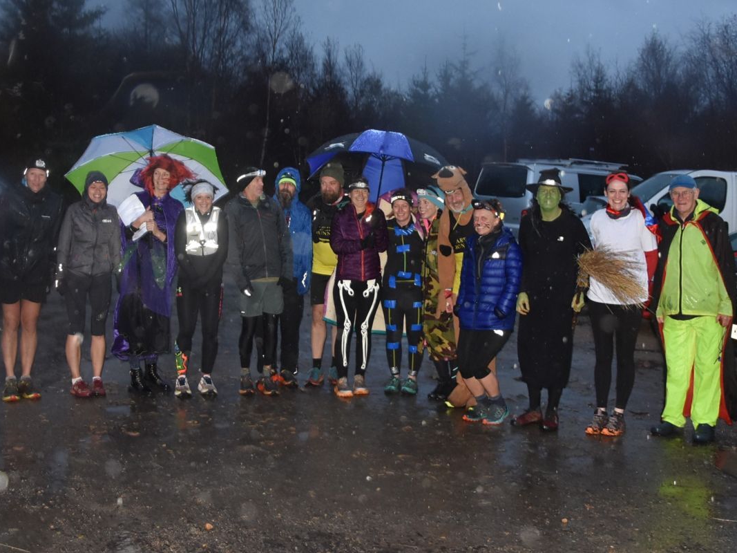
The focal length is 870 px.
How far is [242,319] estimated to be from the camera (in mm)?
7635

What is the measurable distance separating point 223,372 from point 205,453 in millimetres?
2544

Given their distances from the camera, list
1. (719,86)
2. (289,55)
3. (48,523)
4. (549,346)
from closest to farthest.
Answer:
(48,523) → (549,346) → (719,86) → (289,55)

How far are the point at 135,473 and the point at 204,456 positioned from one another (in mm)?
541

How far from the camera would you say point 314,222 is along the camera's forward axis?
8.02 meters

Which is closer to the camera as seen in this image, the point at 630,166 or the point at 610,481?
the point at 610,481

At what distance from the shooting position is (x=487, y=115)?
60.5m

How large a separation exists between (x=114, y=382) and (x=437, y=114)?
50060mm

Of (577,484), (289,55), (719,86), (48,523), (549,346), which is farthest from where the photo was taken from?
(289,55)

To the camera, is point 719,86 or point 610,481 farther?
point 719,86

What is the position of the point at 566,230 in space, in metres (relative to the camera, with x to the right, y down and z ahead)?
(1.54, -0.36, 6.76)

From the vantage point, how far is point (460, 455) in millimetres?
6134

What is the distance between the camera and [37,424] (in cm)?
640

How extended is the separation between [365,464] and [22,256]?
3.34 m

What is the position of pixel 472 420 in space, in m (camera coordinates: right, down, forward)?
(0.84, 1.17, 7.04)

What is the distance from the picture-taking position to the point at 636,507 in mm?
5186

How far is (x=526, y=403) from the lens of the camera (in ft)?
25.4

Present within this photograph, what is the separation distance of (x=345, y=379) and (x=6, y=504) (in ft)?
11.2

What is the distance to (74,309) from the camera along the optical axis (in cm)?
715

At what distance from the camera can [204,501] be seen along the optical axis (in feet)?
16.5

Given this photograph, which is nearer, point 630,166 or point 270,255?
point 270,255

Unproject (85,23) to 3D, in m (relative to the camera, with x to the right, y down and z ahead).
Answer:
(-10.60, -9.45, 32.39)

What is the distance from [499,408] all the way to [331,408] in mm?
1403
